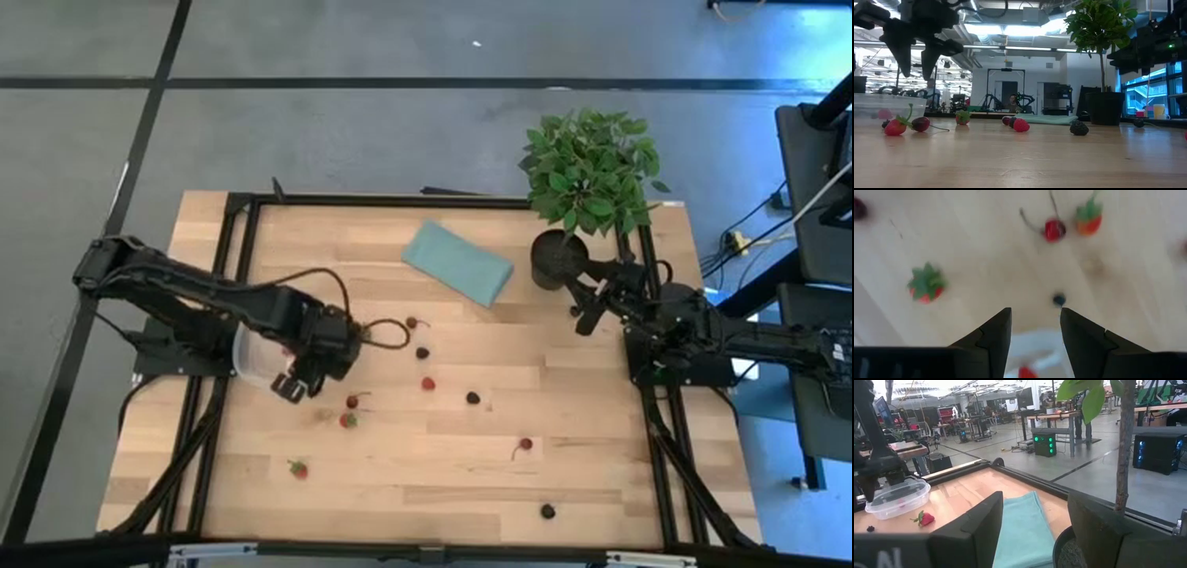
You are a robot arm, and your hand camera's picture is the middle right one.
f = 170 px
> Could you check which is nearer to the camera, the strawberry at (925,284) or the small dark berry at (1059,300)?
The strawberry.
